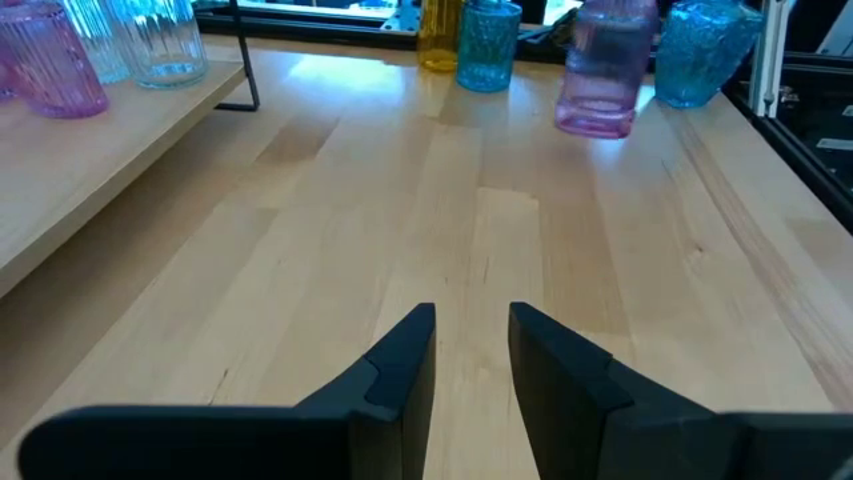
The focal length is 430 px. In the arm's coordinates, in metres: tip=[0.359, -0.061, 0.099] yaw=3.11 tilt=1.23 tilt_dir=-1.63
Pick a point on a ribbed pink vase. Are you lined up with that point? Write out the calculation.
Ribbed pink vase: pixel (57, 86)
Going straight down, the gripper lands: below the image
Gap right in the image ≈ -0.265 m
Gap up in the image ≈ 0.224 m
Image right, in the arm's axes = (cos(yaw), sin(yaw)) = (cos(3.11), sin(3.11)) = (-1.000, 0.032)
Image up, in the arm's axes = (-sin(yaw), cos(yaw)) = (-0.032, -1.000)
Move = gap right * image right + gap up * image up = -0.265 * (-1.000, 0.032) + 0.224 * (-0.032, -1.000) = (0.258, -0.232) m
New position = tip + move = (0.359, -0.061) + (0.258, -0.232) = (0.617, -0.293) m
Distance to move = sqrt(0.258^2 + (-0.232)^2) = 0.347 m
Lined up (within 0.02 m)? 0.347 >= 0.02, so no
